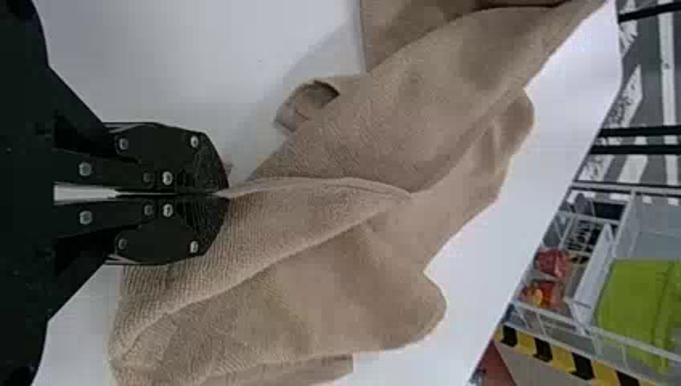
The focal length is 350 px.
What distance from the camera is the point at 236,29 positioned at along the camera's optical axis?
0.220m

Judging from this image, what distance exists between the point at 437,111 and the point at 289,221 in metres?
0.150

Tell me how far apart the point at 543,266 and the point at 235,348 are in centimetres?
159.0

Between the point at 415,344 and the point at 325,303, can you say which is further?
the point at 415,344

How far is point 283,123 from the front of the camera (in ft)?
0.805

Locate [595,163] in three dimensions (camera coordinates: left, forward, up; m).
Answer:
(-2.223, 3.083, 0.252)

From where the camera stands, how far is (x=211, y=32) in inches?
8.28

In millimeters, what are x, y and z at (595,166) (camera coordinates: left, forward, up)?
(-2231, 3094, 224)

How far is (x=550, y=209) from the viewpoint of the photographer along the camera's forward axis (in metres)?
0.554

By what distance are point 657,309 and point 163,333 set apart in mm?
1548

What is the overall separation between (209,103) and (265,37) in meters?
0.061

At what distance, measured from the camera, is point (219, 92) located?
0.216 meters

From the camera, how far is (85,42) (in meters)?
0.173

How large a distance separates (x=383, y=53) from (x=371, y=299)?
0.202m

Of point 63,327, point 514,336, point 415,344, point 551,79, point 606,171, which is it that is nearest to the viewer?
point 63,327

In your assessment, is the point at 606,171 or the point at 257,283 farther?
the point at 606,171

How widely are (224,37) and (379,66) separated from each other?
0.112 metres

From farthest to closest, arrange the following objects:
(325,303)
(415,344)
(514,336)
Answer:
1. (514,336)
2. (415,344)
3. (325,303)

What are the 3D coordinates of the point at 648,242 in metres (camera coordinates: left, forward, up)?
(-1.522, 1.740, -0.254)

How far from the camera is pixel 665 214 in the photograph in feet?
6.016

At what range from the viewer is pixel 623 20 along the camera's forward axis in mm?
1471

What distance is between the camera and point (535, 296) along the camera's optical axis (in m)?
1.459

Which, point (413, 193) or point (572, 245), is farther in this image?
point (572, 245)
